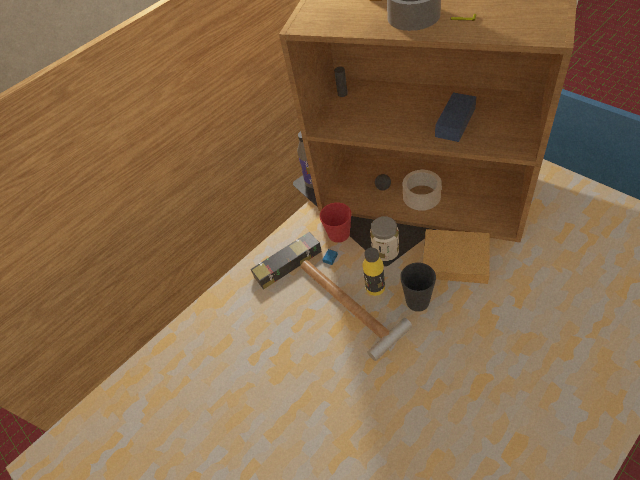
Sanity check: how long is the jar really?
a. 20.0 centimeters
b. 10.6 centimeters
b

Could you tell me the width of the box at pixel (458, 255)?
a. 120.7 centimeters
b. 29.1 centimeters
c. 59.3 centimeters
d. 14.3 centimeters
d

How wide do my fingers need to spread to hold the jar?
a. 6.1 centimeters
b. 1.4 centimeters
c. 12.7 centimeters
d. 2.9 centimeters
a

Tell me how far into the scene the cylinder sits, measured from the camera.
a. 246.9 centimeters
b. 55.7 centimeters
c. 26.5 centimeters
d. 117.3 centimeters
d

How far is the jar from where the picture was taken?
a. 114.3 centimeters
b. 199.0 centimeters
a

